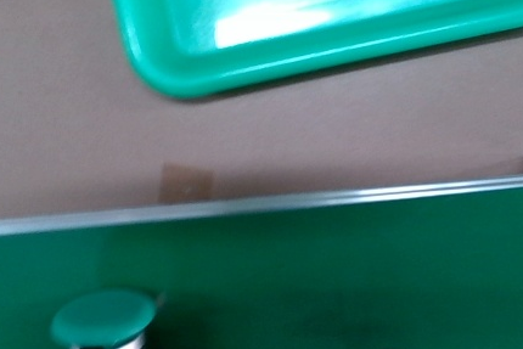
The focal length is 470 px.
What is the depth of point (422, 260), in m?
0.20
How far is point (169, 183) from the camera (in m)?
0.27
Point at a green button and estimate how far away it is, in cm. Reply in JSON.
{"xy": [103, 317], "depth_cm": 18.6}
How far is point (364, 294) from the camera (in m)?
0.20
